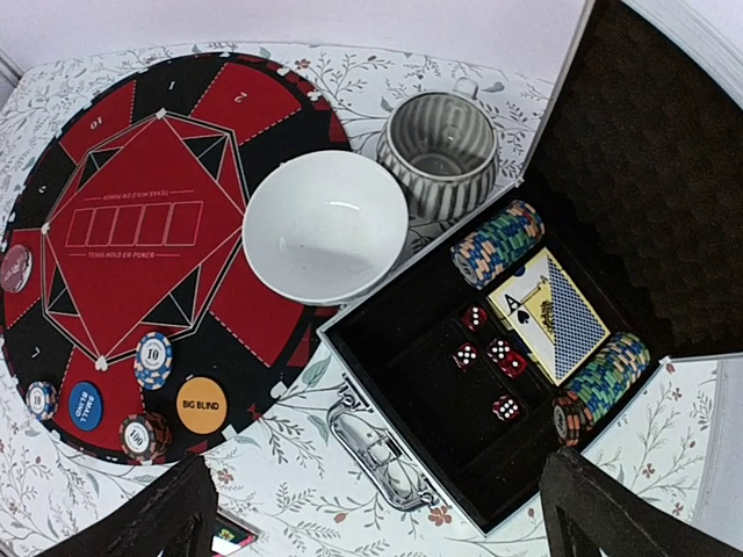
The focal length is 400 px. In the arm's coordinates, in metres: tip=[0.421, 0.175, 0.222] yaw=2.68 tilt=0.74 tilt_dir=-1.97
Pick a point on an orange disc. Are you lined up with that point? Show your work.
Orange disc: at (202, 400)
Where the gripper would land, going straight down: (391, 426)
Offset right in the picture ≈ -0.158 m
Offset up in the picture ≈ 0.013 m
Picture right, in the arm's axes = (cos(yaw), sin(yaw)) = (cos(2.68), sin(2.68)) = (-0.895, 0.445)
Picture up, in the arm's axes = (-sin(yaw), cos(yaw)) = (-0.445, -0.895)
Move = offset right · picture right + offset up · picture up = -0.158 · (-0.895, 0.445) + 0.013 · (-0.445, -0.895) = (0.136, -0.082) m
New position = tip + move = (0.421, 0.175) + (0.136, -0.082) = (0.557, 0.093) m
Distance to move = √(0.136² + (-0.082)²) = 0.159 m
Lined up (within 0.02 m)? 0.159 ≥ 0.02, so no
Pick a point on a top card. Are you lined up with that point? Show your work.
Top card: at (540, 302)
Where the gripper would land, going straight down: (391, 426)
Offset right in the picture ≈ 0.117 m
Offset up in the picture ≈ 0.085 m
Picture right, in the arm's axes = (cos(yaw), sin(yaw)) = (cos(2.68), sin(2.68)) = (-0.895, 0.445)
Picture up, in the arm's axes = (-sin(yaw), cos(yaw)) = (-0.445, -0.895)
Move = offset right · picture right + offset up · picture up = 0.117 · (-0.895, 0.445) + 0.085 · (-0.445, -0.895) = (-0.143, -0.024) m
New position = tip + move = (0.421, 0.175) + (-0.143, -0.024) = (0.278, 0.151) m
Distance to move = √((-0.143)² + (-0.024)²) = 0.145 m
Lined up (within 0.02 m)? 0.145 ≥ 0.02, so no
